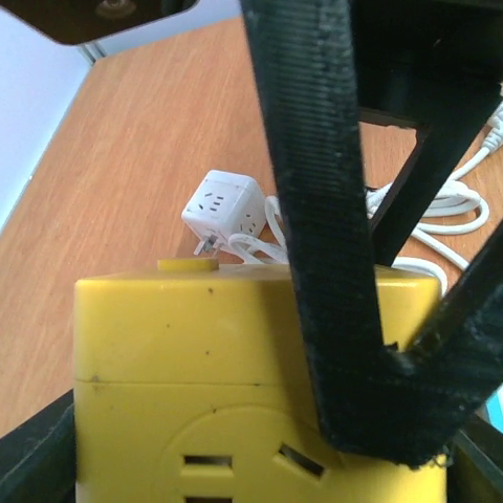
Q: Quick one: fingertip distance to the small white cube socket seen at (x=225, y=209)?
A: ~27.0 centimeters
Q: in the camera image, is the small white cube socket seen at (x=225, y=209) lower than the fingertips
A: no
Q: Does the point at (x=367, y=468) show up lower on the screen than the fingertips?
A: yes
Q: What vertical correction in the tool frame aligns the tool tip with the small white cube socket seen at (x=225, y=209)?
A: 5.2 centimeters down
